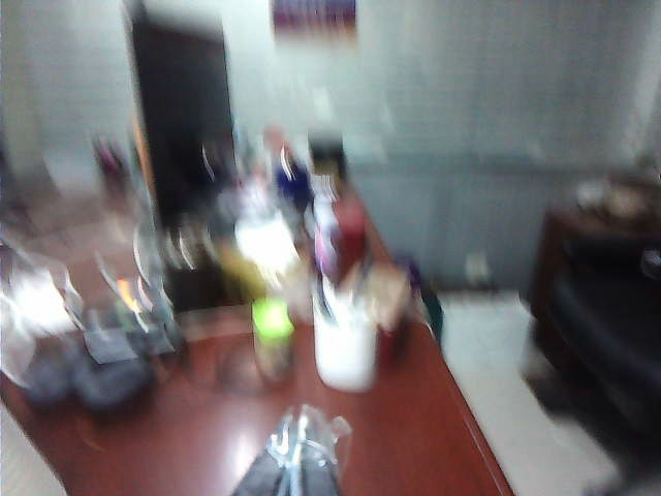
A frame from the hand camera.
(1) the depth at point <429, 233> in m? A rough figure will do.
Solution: Along the camera's viewing axis, point <429, 233> is 1.9 meters out.
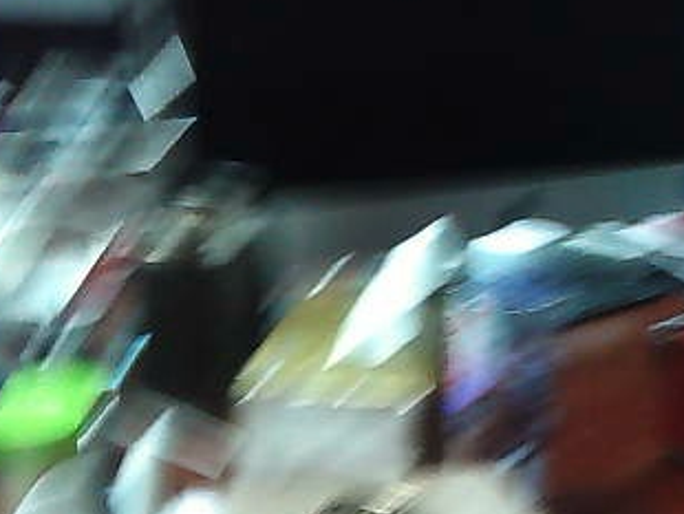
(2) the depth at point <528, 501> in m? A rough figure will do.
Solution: Along the camera's viewing axis, point <528, 501> is 0.6 meters out.
